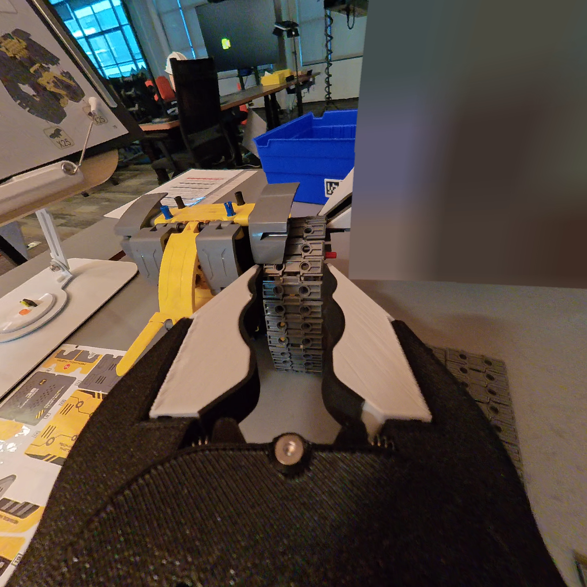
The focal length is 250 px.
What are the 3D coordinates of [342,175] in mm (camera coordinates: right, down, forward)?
(74, -177, 371)

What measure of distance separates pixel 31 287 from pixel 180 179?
417 mm

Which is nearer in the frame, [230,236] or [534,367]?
[230,236]

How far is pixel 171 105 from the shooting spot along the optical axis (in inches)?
81.75

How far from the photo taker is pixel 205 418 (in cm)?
6.2

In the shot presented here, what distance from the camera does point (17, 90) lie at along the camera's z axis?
210mm

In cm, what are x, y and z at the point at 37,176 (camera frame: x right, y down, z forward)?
(-21.8, -9.9, 21.0)

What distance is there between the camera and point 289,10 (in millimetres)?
4909

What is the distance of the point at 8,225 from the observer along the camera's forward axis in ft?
4.713

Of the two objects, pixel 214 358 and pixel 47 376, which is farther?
pixel 47 376

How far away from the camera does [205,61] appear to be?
1.630 metres

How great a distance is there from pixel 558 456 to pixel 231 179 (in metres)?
0.648

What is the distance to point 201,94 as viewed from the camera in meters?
1.697

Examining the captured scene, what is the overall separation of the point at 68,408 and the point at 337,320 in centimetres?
24.9

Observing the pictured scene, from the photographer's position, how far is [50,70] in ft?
0.762

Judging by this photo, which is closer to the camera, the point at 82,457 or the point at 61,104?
the point at 82,457

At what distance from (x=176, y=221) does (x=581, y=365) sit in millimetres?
304

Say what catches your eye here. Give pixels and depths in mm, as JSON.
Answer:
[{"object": "sticker sheet", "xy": [47, 397], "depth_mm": 217}, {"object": "dark grey link track", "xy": [293, 304], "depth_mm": 149}, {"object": "white stand", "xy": [47, 295], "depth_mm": 310}, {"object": "blue bin", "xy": [308, 149], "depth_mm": 364}]
